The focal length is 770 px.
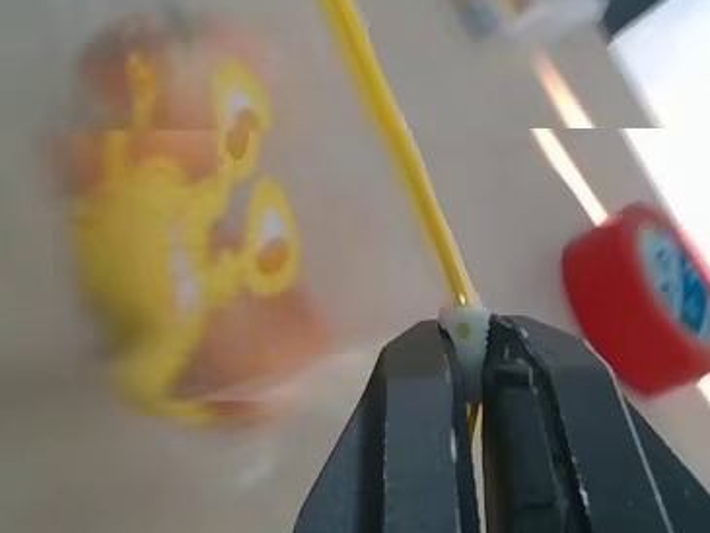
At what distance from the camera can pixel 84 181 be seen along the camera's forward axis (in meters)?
0.243

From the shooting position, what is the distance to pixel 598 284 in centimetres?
43.0

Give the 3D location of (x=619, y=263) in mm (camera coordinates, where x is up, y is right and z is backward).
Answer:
(1, 149, -425)

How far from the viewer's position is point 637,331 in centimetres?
42.2

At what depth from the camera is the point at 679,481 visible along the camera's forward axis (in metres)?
0.063

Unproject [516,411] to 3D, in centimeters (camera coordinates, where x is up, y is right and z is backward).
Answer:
(-1.4, 1.6, -7.3)

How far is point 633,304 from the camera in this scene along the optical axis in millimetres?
420

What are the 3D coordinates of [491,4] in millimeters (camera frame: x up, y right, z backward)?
(180, 94, -523)

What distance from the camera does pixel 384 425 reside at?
0.069 metres

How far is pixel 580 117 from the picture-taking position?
56.9 cm

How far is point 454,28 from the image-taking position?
1.592 feet

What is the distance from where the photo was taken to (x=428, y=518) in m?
0.060
